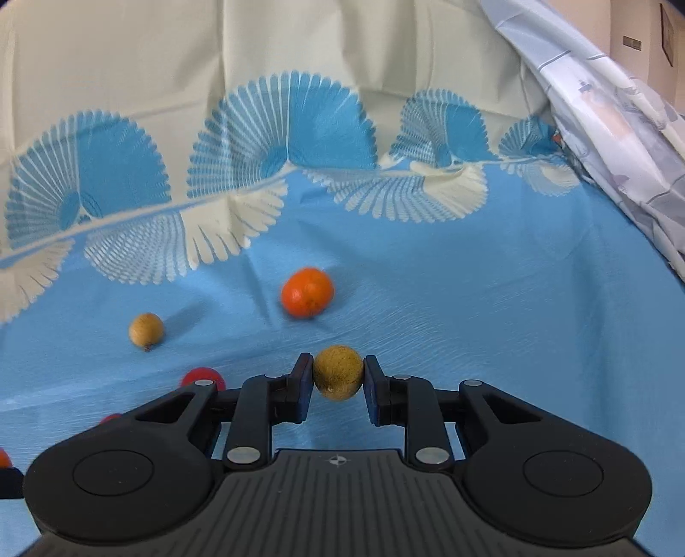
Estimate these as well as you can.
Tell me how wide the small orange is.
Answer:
3.9 cm
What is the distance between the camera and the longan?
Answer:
12.2 cm
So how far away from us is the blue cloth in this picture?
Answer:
24.1 cm
